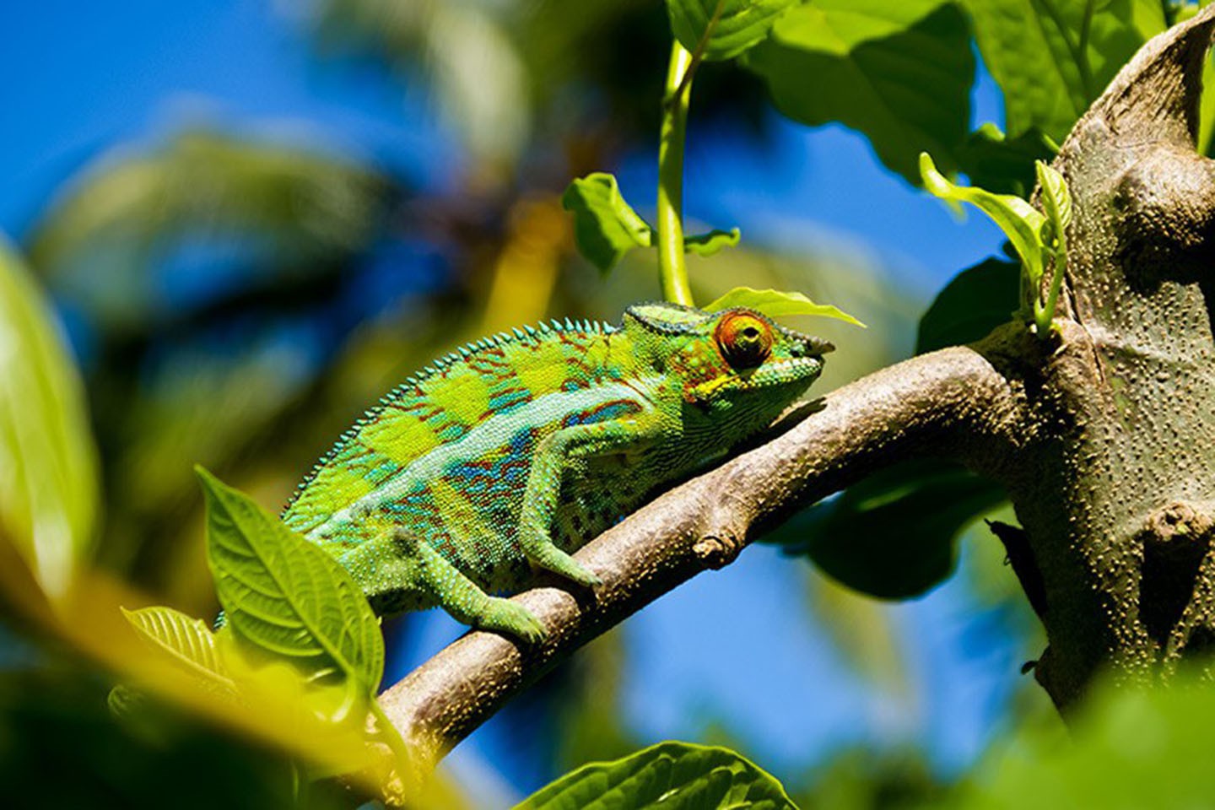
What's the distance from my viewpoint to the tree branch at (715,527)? 506 millimeters
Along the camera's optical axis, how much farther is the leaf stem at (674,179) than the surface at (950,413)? 102 millimeters
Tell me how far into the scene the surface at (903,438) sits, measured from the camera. 514 millimeters
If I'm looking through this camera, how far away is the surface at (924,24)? 654 millimeters
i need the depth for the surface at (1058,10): 602 millimeters
